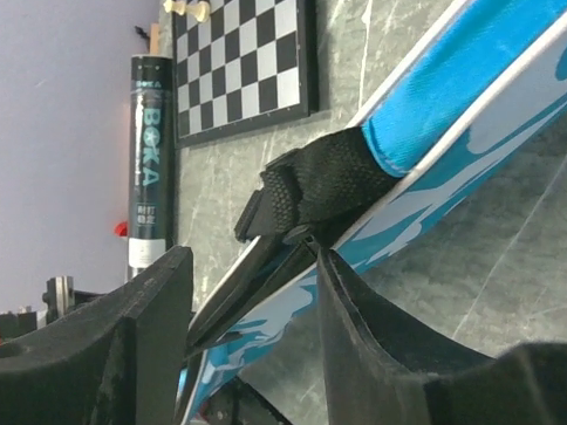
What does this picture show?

It shows a gripper's view of a blue and white container with black and blue items inside, near a chessboard and a black tube on a grey surface.

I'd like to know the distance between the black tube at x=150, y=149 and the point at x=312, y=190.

25.1 in

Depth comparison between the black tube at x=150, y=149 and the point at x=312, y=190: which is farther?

the black tube

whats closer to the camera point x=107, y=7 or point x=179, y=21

point x=179, y=21

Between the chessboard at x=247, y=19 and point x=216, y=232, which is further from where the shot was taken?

point x=216, y=232

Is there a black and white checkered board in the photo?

Yes, there is a black and white checkered board.

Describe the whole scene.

Black gripper fingers reach over a blue and white open container that holds a black mesh item and something bright blue. Behind it, a checkered game board and a black tube lie on a grey surface with thin lines across it. A plain pale purple-grey area fills the upper left.

